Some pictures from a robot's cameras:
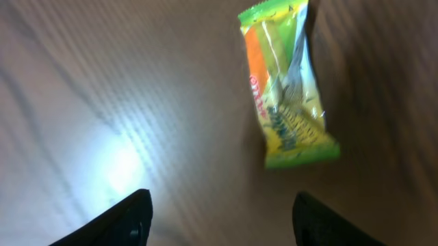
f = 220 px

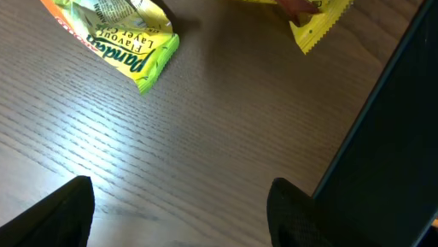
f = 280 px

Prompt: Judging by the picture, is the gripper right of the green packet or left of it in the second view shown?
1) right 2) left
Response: 1) right

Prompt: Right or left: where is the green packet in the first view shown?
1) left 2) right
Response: 2) right

